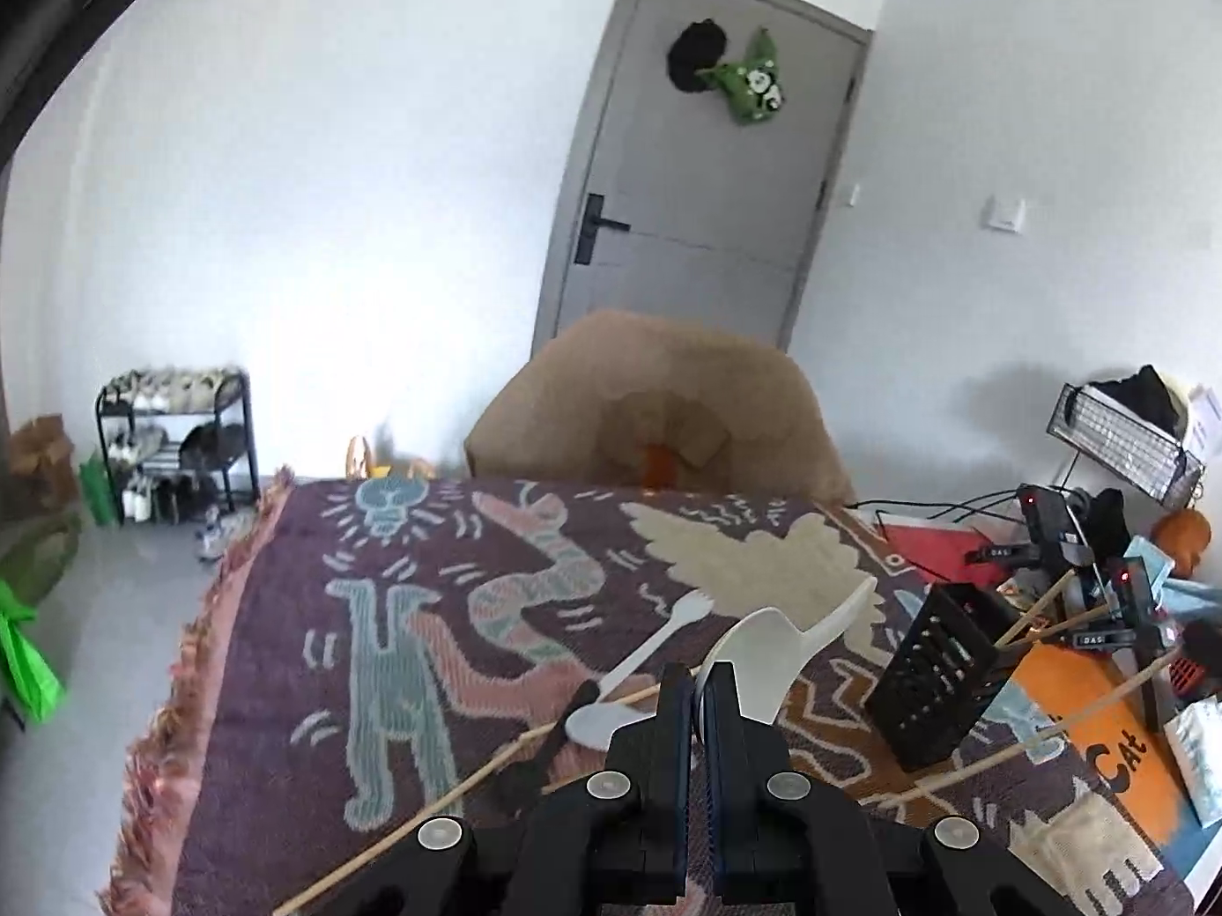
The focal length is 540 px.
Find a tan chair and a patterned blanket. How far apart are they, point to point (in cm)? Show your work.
Tan chair: at (653, 409), depth ≈ 79.3 cm
Patterned blanket: at (425, 629), depth ≈ 35.7 cm
Difference in the image plane ≈ 29.1 cm
Depth difference = 79.3 - 35.7 = 43.6 cm
Distance = √(difference in the image plane² + depth difference²) = √(29.1² + 43.6²) = 52.4 cm
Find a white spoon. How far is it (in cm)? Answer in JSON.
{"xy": [782, 642], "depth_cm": 15.3}
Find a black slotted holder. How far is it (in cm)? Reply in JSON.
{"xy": [939, 687], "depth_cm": 33.1}
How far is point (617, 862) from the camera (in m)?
0.07
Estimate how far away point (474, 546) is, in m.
0.46
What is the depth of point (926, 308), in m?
1.20
